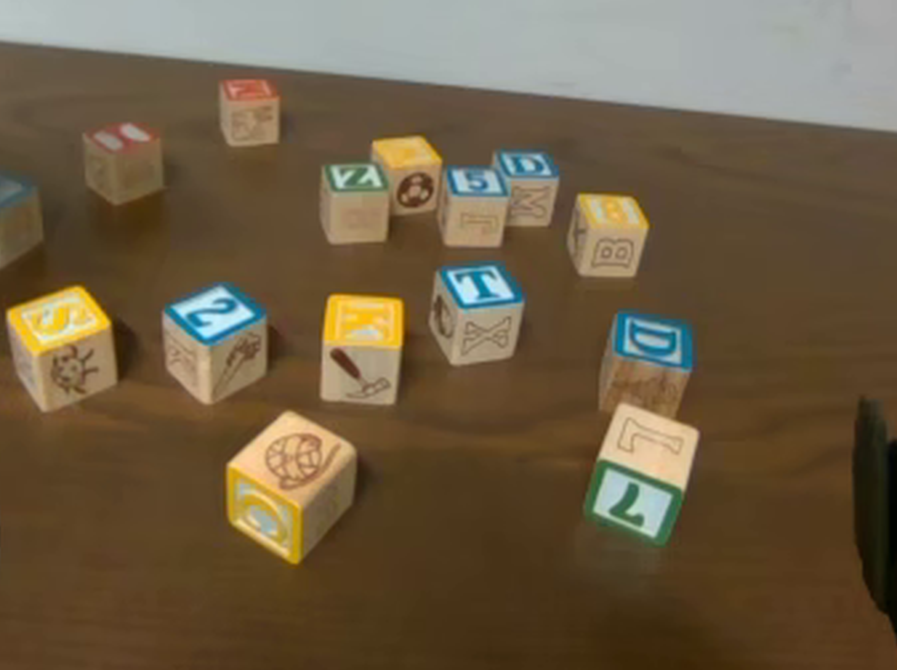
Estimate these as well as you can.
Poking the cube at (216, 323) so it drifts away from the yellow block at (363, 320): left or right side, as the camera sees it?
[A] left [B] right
[B] right
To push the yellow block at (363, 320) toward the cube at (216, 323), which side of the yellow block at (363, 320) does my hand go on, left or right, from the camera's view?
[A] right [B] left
[A] right
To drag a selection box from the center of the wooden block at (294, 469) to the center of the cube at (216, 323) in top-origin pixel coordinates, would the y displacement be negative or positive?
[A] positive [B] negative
[B] negative
